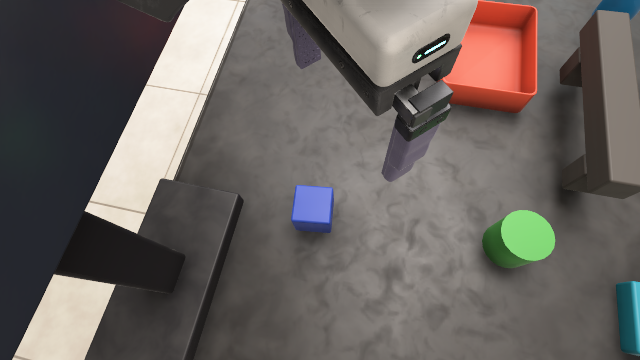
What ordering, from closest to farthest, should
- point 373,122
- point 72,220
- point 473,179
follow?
point 72,220, point 473,179, point 373,122

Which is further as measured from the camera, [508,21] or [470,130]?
[508,21]

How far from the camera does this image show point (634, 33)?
0.580 m

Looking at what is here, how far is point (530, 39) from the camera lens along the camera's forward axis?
0.545 m

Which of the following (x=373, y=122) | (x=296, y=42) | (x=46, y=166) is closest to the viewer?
(x=46, y=166)

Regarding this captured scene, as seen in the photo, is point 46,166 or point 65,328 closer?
point 46,166

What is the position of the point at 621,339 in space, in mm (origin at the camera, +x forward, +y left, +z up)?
(411, -352, -186)

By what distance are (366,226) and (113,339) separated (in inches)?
13.43

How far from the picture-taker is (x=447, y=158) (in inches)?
20.30

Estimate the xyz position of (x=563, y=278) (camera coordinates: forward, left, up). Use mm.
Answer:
(445, -307, -124)

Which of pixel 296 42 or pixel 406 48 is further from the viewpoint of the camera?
pixel 296 42

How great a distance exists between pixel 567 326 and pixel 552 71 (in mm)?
382

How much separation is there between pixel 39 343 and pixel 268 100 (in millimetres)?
1241

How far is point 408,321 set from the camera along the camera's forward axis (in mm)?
437

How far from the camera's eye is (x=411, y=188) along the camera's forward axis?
501mm

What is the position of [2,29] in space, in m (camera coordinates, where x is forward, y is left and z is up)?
(0.141, 0.127, 0.060)

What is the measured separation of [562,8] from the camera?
0.608m

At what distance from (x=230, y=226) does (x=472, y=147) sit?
36.5 centimetres

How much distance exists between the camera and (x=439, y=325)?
433 millimetres

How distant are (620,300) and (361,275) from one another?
310 mm

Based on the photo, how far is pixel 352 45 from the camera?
151 millimetres

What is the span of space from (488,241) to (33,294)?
1.472 ft

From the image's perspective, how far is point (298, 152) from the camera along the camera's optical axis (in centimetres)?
53.3
